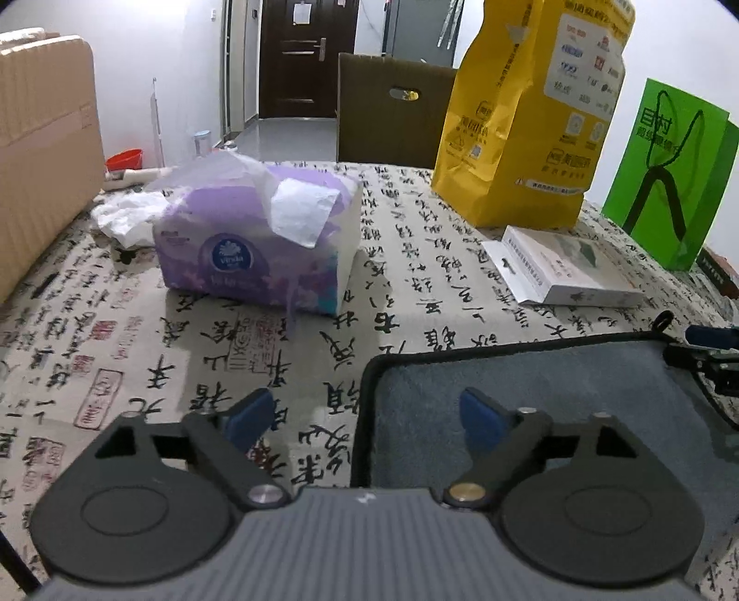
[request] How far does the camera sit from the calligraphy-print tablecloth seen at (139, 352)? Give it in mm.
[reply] Maybe 183 mm.
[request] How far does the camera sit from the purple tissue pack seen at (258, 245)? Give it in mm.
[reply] Maybe 189 mm.
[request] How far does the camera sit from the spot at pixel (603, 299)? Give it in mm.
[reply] Maybe 259 mm.
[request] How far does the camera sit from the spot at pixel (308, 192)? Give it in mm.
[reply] Maybe 197 mm.
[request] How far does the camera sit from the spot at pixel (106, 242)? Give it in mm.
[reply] Maybe 268 mm.
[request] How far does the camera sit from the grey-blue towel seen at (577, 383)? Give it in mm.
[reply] Maybe 183 mm.
